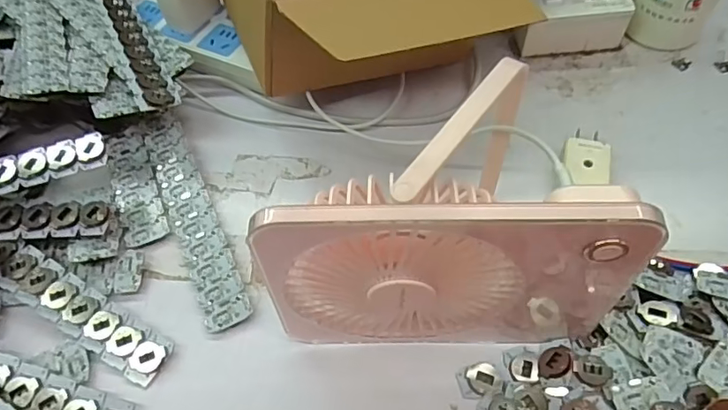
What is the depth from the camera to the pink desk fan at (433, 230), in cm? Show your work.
Edges: (248, 222), (668, 236)
Physical size across the line of sight ≈ 22.7 cm
Size in the image = sqrt((668 - 248)^2 + (236 - 222)^2) = 420 px
Focal length ≈ 530 px
Distance from the camera = focal length * physical size / size in the image = 530 * 22.7 / 420 = 28.6 cm
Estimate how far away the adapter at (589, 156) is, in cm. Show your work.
Edges: (578, 128), (578, 184)
Physical size across the line of sight ≈ 4.1 cm
Size in the image = 184 - 128 = 56 px
Distance from the camera = focal length * physical size / size in the image = 530 * 4.1 / 56 = 38.8 cm
